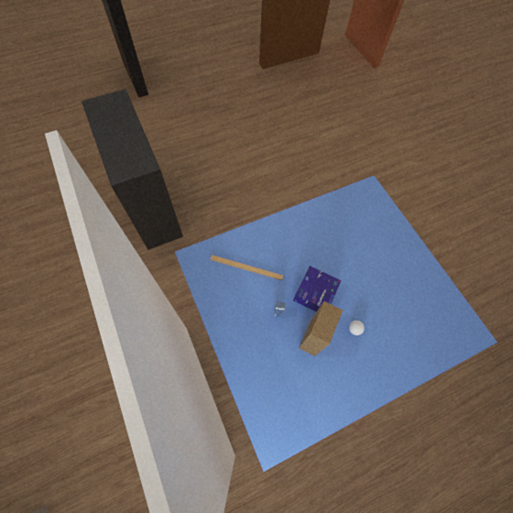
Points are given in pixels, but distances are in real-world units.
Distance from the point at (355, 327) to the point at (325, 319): 0.196 metres
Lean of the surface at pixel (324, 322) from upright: 90 degrees
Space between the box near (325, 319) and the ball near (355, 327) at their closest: 0.064 metres
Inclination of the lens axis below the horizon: 65 degrees
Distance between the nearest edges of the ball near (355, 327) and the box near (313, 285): 0.077 metres
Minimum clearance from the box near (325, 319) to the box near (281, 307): 0.081 metres
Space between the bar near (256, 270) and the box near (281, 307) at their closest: 0.097 metres
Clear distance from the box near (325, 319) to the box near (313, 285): 0.031 metres
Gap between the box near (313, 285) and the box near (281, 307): 0.046 metres
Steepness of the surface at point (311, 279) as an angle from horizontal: 0 degrees
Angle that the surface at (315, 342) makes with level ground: 89 degrees
